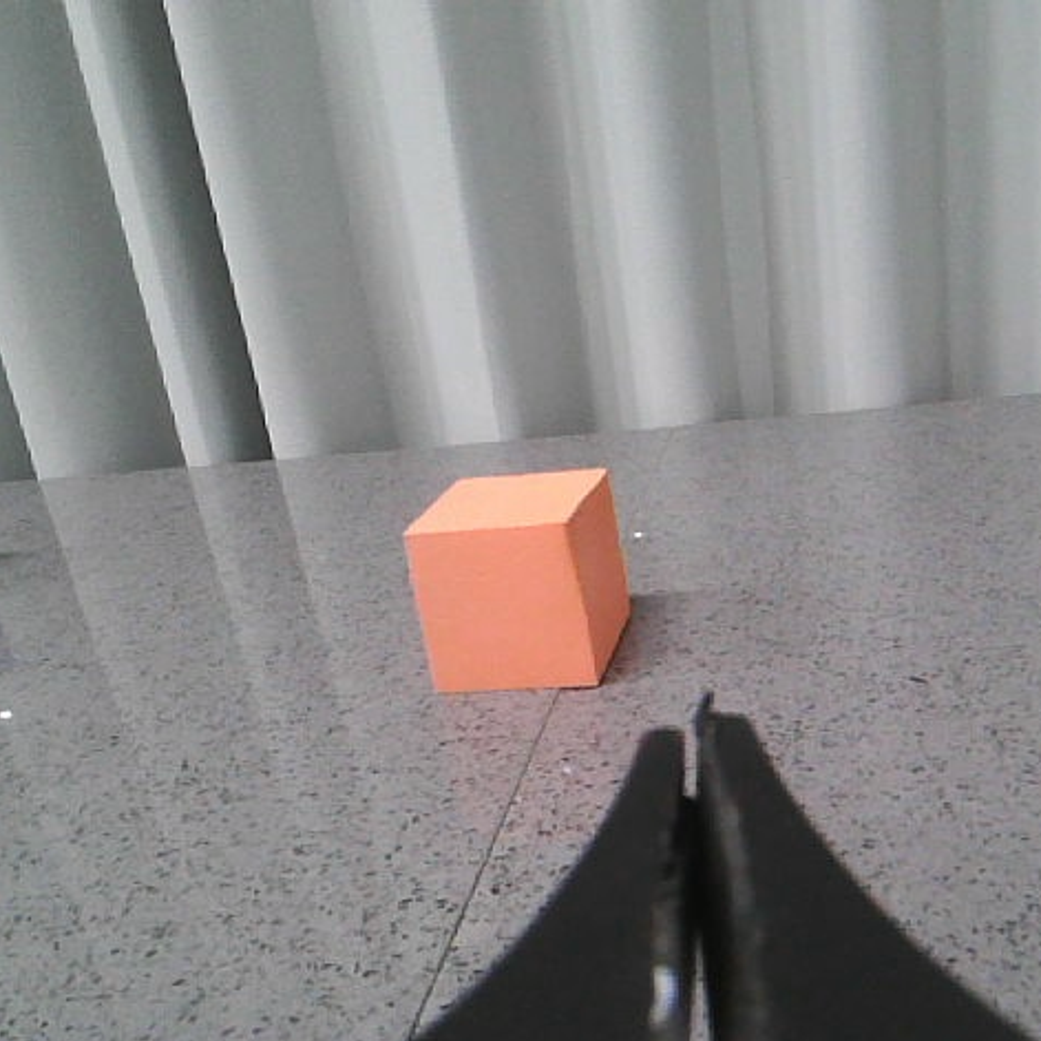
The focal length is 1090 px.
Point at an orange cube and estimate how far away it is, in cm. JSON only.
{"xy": [518, 577], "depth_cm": 37.4}
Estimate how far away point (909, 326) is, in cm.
68.5
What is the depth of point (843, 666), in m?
0.38
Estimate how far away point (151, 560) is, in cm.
58.1
